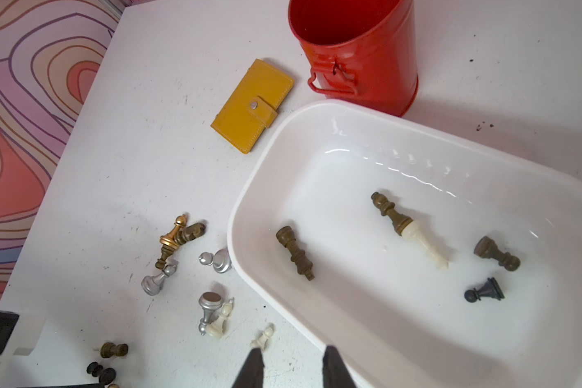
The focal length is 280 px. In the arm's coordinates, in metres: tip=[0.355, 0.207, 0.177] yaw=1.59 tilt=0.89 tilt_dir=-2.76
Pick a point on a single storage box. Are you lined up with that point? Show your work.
Single storage box: pixel (404, 342)
Where the gripper would land if it went straight down: (372, 331)
Gap right in the image ~ 0.025 m
Gap up in the image ~ -0.007 m
Image right, in the arm's axes = (cos(yaw), sin(yaw)) = (cos(1.59), sin(1.59)) = (-0.019, 1.000)
Image up, in the arm's axes = (-sin(yaw), cos(yaw)) = (-1.000, -0.019)
Move = gap right * image right + gap up * image up = 0.025 * (-0.019, 1.000) + (-0.007) * (-1.000, -0.019) = (0.007, 0.025) m
New position = tip + move = (0.355, 0.207) + (0.007, 0.025) = (0.362, 0.232) m
Distance to move = sqrt(0.007**2 + 0.025**2) = 0.026 m
Lined up (within 0.02 m)? 0.026 >= 0.02, so no
